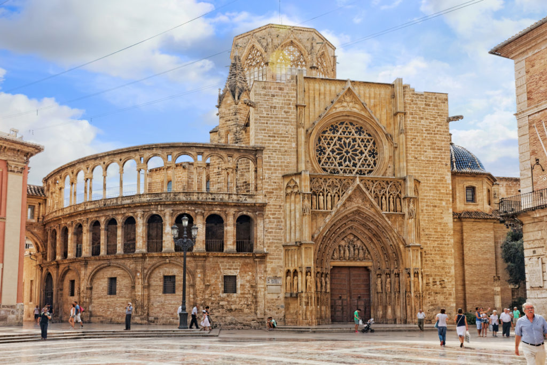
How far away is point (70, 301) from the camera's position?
35.9 meters

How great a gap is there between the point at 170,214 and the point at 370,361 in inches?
784

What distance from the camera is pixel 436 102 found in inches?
1463

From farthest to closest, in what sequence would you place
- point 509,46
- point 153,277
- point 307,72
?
point 307,72, point 153,277, point 509,46

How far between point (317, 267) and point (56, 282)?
1589cm

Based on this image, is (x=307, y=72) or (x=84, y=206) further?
(x=307, y=72)

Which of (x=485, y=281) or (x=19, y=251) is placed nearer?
(x=19, y=251)

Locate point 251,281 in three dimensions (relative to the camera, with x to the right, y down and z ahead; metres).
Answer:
(-1.18, 5.30, 33.06)

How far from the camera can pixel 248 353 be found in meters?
17.5

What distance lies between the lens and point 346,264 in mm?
34656

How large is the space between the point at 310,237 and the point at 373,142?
7402 mm

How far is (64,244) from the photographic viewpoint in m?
39.3

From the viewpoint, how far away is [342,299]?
34406 mm

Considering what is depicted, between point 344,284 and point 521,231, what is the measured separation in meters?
12.2

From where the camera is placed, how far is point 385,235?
3466 cm

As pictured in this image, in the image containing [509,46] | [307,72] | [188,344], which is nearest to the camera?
[188,344]

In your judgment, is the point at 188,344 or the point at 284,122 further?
the point at 284,122

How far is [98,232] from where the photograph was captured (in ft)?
123

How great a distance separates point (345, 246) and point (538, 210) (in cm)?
1263

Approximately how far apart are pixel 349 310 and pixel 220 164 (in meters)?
12.0

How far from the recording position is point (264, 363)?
48.0 ft

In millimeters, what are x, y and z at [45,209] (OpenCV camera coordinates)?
(-15207, 1818, 41406)

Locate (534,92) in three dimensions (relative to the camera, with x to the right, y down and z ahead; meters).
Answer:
(10.75, -3.72, 25.55)
